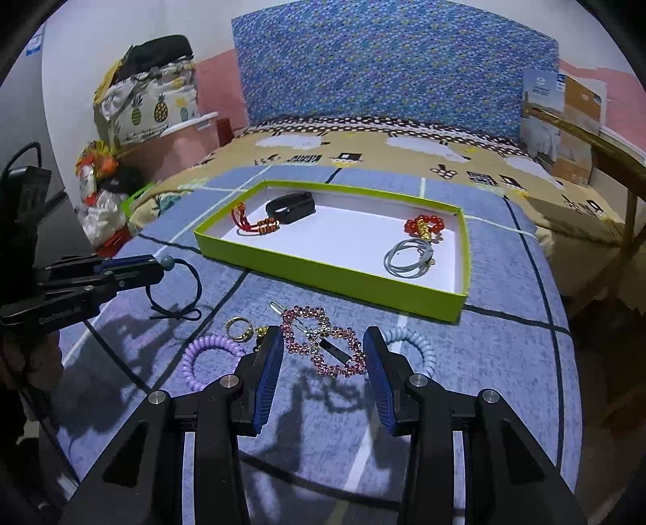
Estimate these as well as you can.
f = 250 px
Prompt: Does the pink rhinestone clip at pixel (x=323, y=341) appear deeper in the image than the blue speckled cover at pixel (x=505, y=343)?
[A] Yes [B] No
Response: B

Prompt: What's the camera depth reading for the lilac coil at pixel (x=202, y=360)?
[A] 0.17 meters [B] 0.09 meters
Response: A

Prompt: Find the distance between the lime-green tray at pixel (x=323, y=269) and the camera.
[A] 0.20 meters [B] 0.35 meters
Response: A

Prompt: What is the depth value of the spot at (x=155, y=229)?
[A] 0.34 meters [B] 0.13 meters [C] 0.21 meters
Response: A

Prompt: Where along the depth axis is the spot at (x=506, y=430), counting from the camera? No need to be exact.
Response: 0.05 meters

